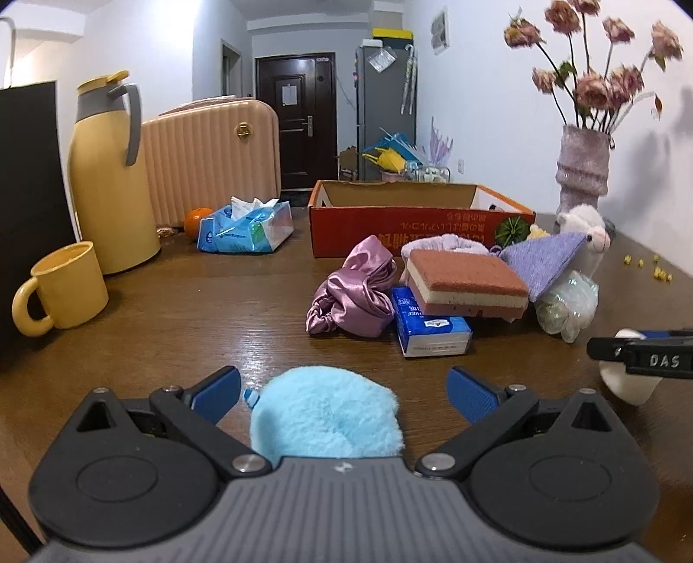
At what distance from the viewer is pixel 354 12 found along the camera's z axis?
320.7cm

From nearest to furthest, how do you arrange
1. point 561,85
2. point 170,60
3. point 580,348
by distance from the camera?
1. point 580,348
2. point 561,85
3. point 170,60

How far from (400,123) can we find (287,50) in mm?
2470

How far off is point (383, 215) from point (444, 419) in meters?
0.28

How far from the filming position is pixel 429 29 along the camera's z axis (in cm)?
196.7

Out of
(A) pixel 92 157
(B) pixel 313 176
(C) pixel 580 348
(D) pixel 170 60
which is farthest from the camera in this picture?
(B) pixel 313 176

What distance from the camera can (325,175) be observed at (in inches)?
184.46

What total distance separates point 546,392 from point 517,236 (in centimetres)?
28.5

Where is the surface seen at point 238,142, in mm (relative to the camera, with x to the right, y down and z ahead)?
(-189, -259, 510)

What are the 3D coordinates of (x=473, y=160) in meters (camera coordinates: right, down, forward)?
(0.738, -0.740, 1.656)

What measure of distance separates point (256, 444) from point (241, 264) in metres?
0.31

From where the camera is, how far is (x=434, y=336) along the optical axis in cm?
24.2

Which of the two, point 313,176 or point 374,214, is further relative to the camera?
point 313,176

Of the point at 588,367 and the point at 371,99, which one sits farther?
the point at 371,99

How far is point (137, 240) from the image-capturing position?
420 millimetres

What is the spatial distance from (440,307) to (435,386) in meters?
0.06

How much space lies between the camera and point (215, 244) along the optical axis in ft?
1.49

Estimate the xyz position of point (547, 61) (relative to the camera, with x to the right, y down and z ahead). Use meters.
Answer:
(0.756, -0.852, 0.805)

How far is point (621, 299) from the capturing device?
32.2cm

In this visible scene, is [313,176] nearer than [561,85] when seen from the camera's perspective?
No

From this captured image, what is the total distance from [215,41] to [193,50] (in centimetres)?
61.7

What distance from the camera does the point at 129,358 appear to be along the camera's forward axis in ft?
0.81

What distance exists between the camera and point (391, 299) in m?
0.31
